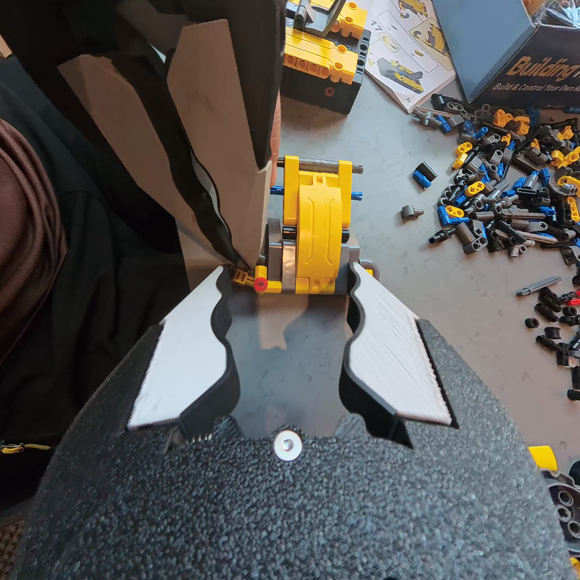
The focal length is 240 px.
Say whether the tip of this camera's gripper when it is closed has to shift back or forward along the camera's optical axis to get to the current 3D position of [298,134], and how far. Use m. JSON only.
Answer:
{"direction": "forward", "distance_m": 0.034}

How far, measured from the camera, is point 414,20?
0.768ft

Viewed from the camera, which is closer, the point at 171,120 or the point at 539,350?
the point at 171,120

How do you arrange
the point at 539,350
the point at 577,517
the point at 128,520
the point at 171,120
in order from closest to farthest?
the point at 128,520 < the point at 171,120 < the point at 577,517 < the point at 539,350

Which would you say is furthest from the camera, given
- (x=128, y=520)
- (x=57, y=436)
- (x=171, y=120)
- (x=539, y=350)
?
(x=57, y=436)

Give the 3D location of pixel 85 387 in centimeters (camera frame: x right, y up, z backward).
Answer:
(-16.4, -7.8, -19.6)

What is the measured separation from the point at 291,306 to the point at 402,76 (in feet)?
0.758

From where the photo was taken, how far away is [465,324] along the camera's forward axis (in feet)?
0.563

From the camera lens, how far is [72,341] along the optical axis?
0.624 feet

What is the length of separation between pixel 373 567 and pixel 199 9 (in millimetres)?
128

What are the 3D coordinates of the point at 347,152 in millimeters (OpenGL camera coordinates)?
(45, 108, -190)

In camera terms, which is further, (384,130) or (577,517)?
(384,130)

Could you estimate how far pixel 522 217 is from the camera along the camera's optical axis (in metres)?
0.191

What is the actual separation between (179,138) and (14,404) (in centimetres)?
23.2

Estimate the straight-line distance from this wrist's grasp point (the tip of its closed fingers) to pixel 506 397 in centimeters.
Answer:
17.0

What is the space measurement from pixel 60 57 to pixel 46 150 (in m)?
0.239

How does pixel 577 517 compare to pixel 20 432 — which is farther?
pixel 20 432

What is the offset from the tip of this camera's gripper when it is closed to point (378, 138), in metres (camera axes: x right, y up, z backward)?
(0.073, 0.109, -0.046)

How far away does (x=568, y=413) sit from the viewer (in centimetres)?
16.8

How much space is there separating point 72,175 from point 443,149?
35.2 cm

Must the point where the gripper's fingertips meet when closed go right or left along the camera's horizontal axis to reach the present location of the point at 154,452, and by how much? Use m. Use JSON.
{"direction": "left", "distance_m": 0.029}

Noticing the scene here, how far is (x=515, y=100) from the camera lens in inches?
8.67

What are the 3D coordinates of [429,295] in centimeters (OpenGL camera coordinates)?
(9.9, -0.4, -17.3)

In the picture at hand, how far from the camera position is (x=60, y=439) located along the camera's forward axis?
0.203 metres

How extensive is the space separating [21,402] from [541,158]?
46.8 cm

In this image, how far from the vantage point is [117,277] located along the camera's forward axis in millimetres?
220

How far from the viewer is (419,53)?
0.743ft
